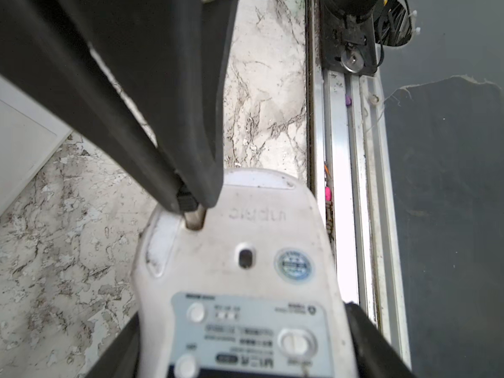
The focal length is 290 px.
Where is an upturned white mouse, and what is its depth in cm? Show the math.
Position in the image: (232, 248)
Edges: (133, 286), (338, 286)
Apparent size = 338 − 133 = 205 px
Real size ≈ 6.0 cm
Distance from the camera = focal length × real size / apparent size = 290 × 6.0 / 205 = 8.5 cm
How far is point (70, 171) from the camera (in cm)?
25.6
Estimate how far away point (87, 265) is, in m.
0.236
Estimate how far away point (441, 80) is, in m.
0.384
